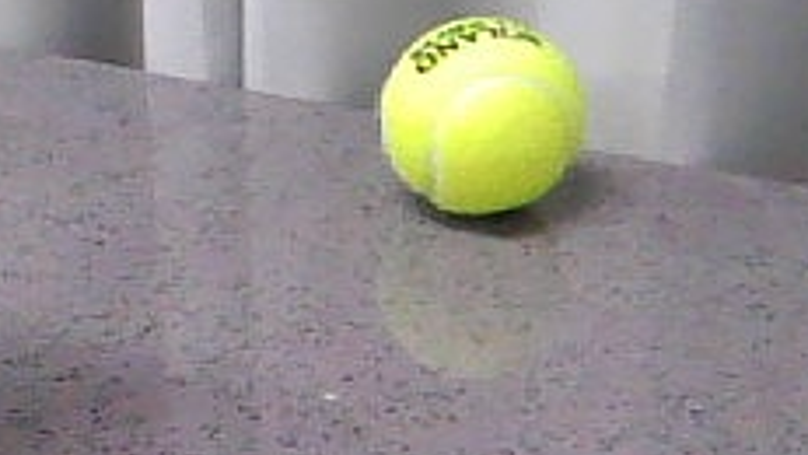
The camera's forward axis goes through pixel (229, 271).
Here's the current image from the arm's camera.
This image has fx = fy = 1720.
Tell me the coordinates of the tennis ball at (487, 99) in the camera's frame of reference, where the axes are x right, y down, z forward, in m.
(0.084, -0.056, 0.562)
